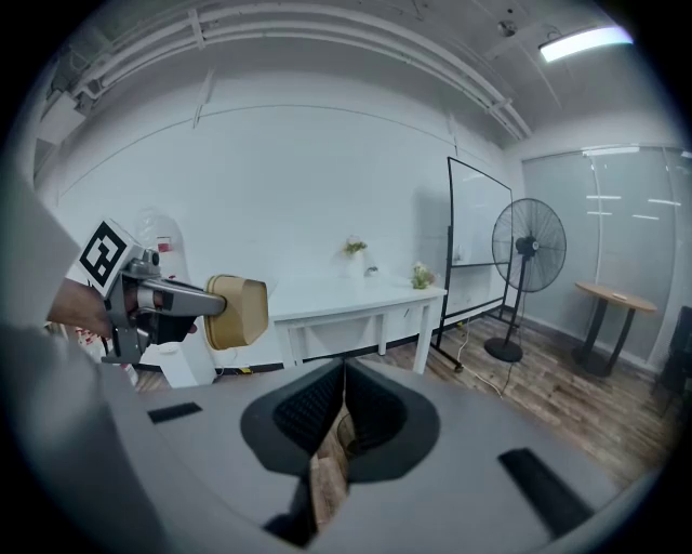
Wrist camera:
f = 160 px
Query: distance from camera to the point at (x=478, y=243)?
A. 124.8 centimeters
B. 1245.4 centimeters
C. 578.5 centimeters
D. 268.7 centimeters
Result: A.
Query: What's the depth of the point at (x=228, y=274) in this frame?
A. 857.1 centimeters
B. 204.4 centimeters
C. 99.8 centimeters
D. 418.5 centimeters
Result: C.
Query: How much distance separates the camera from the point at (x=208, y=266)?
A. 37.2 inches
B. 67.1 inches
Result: A.
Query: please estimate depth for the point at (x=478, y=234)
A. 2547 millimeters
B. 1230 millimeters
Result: B.
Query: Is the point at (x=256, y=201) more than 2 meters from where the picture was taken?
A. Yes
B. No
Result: B.
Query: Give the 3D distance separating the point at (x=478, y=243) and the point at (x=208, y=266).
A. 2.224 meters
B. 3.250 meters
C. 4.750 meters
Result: A.
